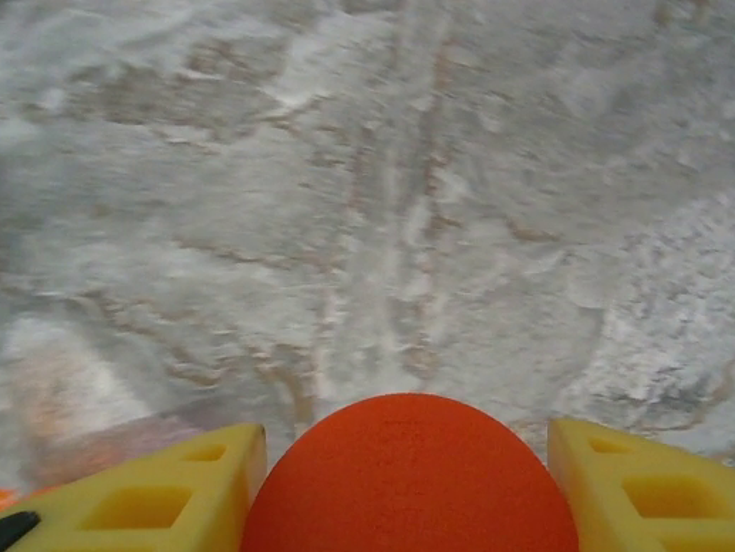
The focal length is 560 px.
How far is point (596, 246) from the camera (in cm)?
16.9
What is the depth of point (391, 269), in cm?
19.3
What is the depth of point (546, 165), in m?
0.18
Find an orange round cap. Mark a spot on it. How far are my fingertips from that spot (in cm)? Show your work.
Where the fingertips would meet: pixel (404, 450), depth ≈ 9.3 cm
Orange round cap: pixel (407, 487), depth ≈ 7.6 cm
Ahead = object depth - fingertip depth = 7.6 - 9.3 = -1.7 cm
Right of the fingertips ≈ 0.0 cm
Down from the fingertips ≈ -0.2 cm
Total distance = √(ahead² + right² + down²) = √((-1.7)² + 0.0² + (-0.2)²) = 1.7 cm
